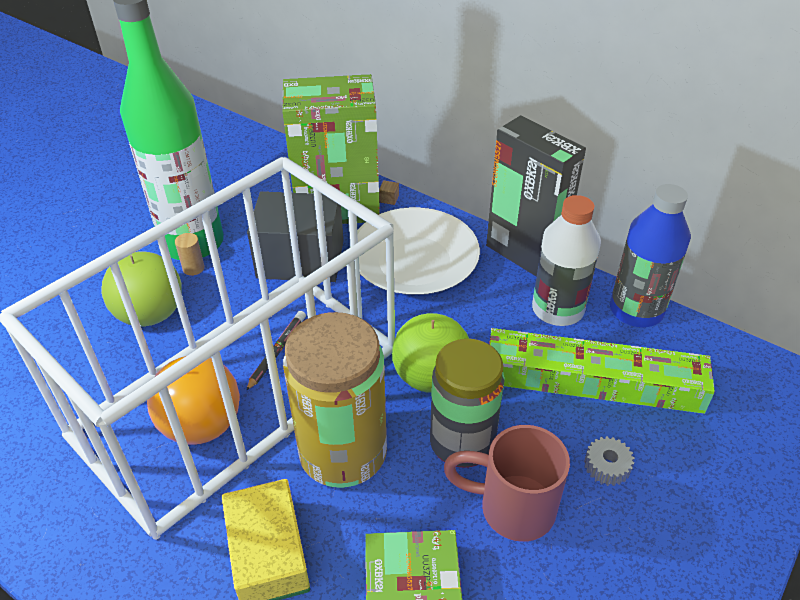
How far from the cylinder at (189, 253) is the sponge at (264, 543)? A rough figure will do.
~0.38 metres

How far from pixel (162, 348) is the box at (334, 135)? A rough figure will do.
~0.30 metres

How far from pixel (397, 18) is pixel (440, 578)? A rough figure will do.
~0.94 metres

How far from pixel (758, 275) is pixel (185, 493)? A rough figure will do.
~0.87 metres

